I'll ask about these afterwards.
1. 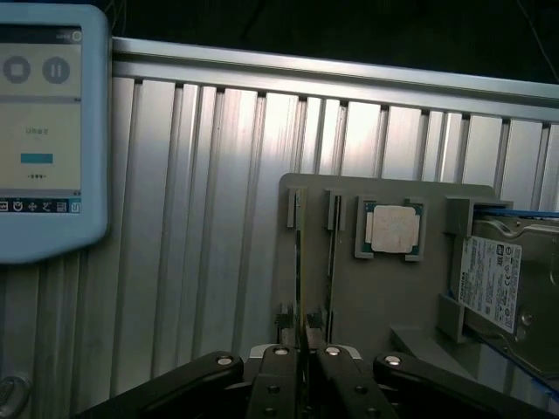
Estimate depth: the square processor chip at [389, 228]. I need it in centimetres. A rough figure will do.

32 centimetres

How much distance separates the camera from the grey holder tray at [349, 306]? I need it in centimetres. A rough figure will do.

33 centimetres

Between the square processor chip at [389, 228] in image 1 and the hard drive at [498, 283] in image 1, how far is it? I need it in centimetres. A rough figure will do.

10 centimetres

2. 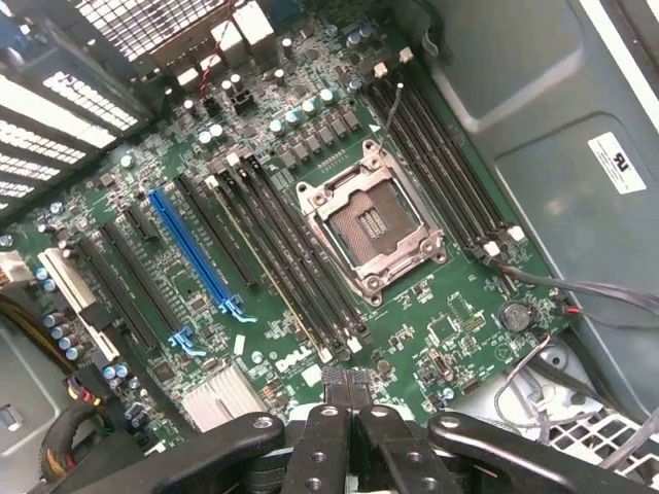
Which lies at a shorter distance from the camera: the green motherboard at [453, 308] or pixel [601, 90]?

pixel [601, 90]

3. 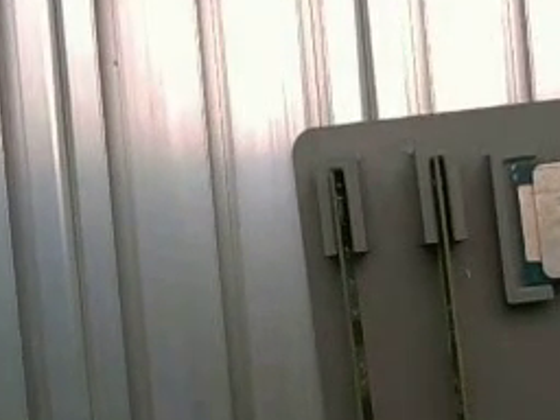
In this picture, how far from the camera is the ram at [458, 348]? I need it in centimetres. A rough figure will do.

31 centimetres

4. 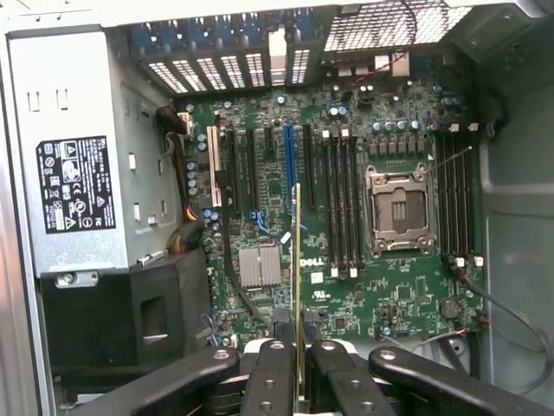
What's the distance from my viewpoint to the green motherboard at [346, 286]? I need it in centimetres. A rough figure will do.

38 centimetres

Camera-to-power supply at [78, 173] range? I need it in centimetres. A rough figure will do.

23 centimetres

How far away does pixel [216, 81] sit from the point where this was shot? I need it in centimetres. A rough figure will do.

33 centimetres

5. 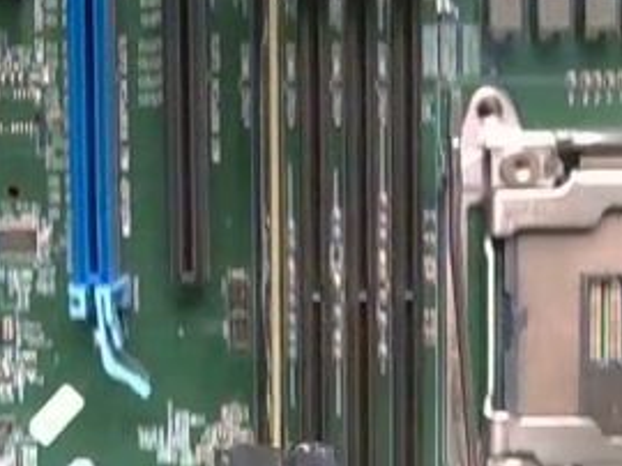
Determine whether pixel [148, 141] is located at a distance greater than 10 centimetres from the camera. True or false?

true

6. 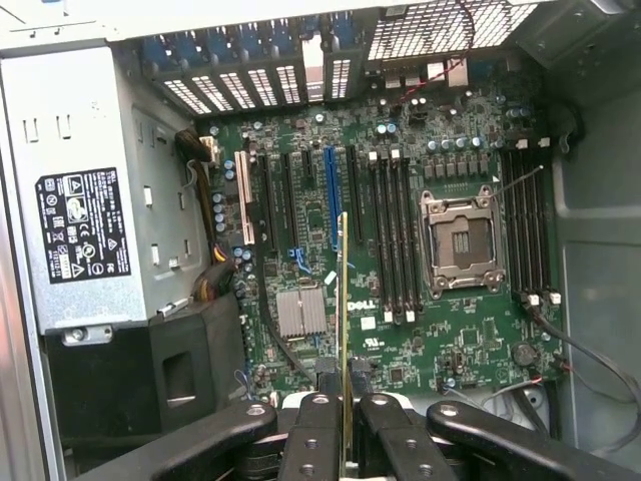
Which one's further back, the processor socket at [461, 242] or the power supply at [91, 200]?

the processor socket

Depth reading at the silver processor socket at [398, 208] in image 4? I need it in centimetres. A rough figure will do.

37 centimetres

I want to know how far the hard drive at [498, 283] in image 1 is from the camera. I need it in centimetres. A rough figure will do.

26 centimetres

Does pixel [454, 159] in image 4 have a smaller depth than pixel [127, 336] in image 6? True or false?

false

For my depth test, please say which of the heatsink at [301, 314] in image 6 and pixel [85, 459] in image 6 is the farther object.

the heatsink at [301, 314] in image 6

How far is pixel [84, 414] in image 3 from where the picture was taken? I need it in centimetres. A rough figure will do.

34 centimetres

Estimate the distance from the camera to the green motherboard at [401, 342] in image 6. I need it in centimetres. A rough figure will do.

38 centimetres

